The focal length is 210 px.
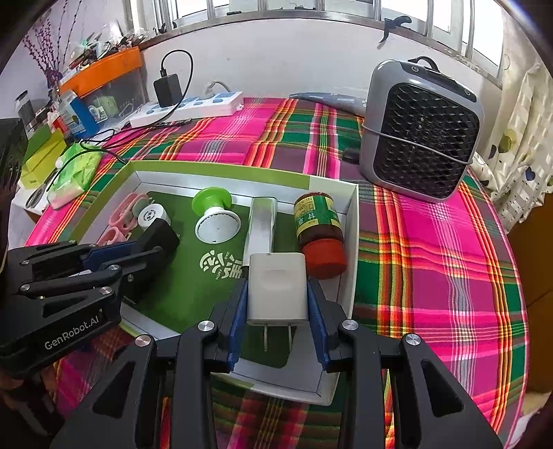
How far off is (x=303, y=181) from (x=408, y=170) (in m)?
0.10

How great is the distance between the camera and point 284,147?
233mm

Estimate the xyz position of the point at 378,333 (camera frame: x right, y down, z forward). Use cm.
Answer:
(6.8, 6.6, 11.7)

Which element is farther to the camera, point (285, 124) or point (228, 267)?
point (285, 124)

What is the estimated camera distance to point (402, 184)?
0.571ft

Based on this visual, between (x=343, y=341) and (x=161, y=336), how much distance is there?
11.9 centimetres

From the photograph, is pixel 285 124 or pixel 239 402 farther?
pixel 285 124

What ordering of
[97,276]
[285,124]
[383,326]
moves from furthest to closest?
[285,124] > [383,326] > [97,276]

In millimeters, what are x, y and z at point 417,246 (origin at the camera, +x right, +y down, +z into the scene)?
(123, 12, 154)

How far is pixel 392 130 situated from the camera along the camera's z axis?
144 millimetres

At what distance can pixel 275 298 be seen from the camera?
10.7cm

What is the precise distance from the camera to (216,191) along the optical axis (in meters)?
0.16

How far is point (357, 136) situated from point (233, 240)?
237 millimetres

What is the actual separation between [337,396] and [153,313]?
0.14m

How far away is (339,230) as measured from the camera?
13.4 cm

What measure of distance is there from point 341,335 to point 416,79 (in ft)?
0.59

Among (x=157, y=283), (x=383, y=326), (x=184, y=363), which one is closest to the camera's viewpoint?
(x=184, y=363)

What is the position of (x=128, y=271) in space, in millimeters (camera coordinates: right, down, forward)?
(-92, 25, 108)

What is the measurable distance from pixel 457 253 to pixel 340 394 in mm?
164

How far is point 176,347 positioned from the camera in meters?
0.07

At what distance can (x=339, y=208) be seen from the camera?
165 mm

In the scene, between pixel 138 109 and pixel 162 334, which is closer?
pixel 162 334

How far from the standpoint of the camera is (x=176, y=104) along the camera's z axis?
339mm
